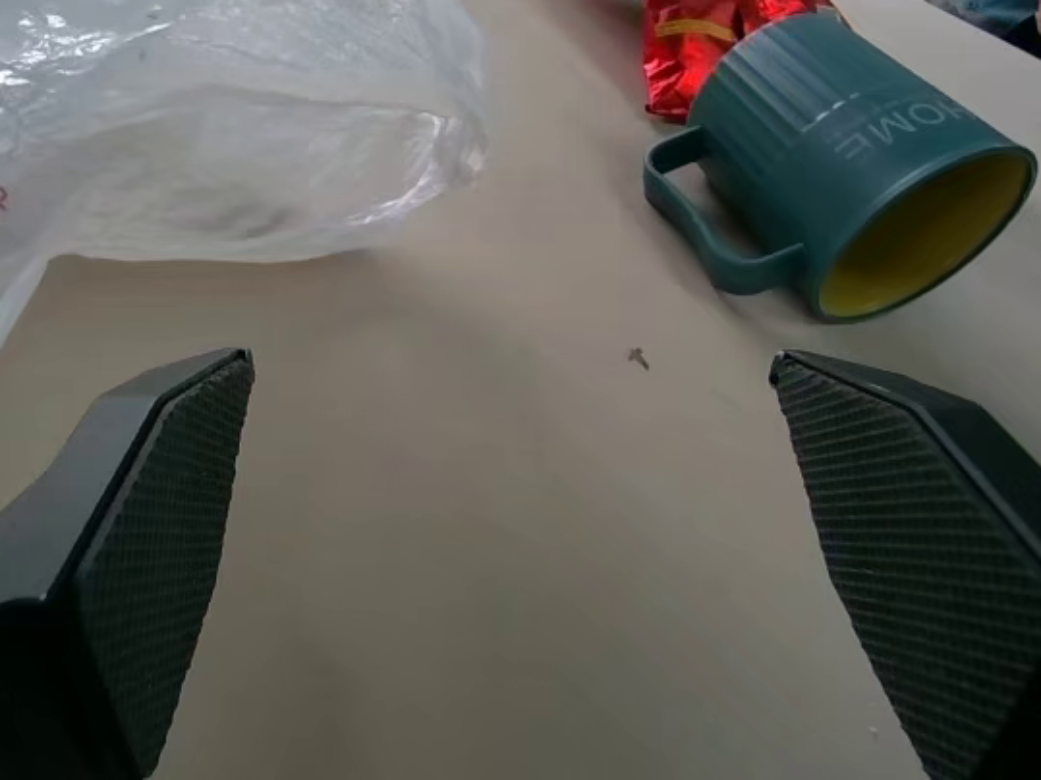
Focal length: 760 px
Which half of the frame is the worse place to drop a tool that must not touch the dark mug, left or right?
Answer:
right
Moving the dark mug which way, right or left, would make it more off-centre in the picture?
Answer:
right
